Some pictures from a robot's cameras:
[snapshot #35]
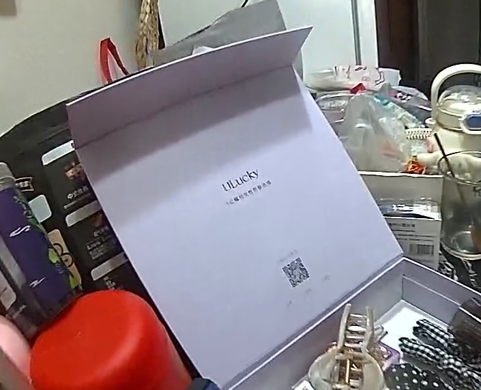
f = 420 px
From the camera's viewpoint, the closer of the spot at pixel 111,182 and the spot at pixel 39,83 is the spot at pixel 111,182.
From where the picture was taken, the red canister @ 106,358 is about 0.227 m away.
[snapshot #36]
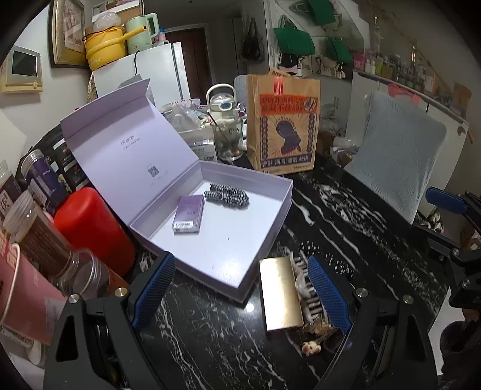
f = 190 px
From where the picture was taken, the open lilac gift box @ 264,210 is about 0.358 m away.
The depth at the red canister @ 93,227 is 0.202 m.
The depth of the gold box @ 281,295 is 0.204 m.
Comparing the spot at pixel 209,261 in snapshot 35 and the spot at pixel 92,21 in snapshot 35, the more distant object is the spot at pixel 92,21 in snapshot 35.
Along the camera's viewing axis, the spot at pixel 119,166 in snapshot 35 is 0.327 m out.
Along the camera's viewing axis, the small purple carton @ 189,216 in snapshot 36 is 0.340 m out.
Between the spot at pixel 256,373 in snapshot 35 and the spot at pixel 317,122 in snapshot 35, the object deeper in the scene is the spot at pixel 317,122 in snapshot 35.
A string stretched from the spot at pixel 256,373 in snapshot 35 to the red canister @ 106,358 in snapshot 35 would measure 0.131 m.
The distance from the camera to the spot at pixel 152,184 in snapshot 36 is 0.327 m.
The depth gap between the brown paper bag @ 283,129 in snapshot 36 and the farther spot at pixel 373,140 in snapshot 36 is 0.320 m.
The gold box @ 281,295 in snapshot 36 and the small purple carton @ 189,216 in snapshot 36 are 0.220 m apart.
